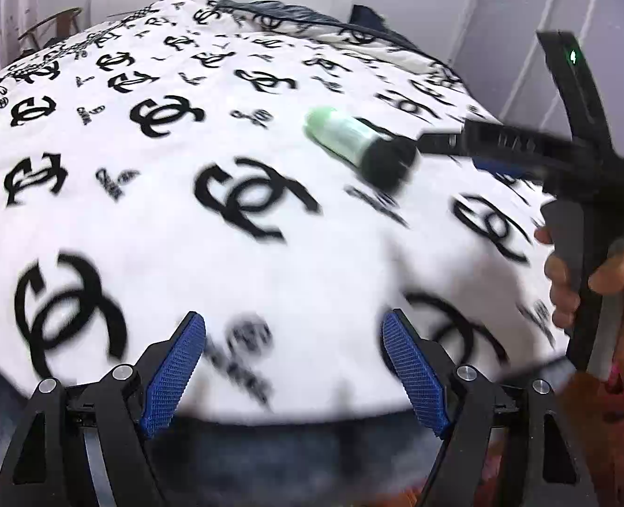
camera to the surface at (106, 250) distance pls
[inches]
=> roughly 7.0 in
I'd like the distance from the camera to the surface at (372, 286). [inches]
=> roughly 8.3 in
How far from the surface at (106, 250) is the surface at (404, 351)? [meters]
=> roughly 0.208 m
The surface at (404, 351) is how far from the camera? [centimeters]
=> roughly 9.7 cm
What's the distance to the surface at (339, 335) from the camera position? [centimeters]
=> roughly 18.0 cm
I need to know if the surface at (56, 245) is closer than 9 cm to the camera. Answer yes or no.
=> no
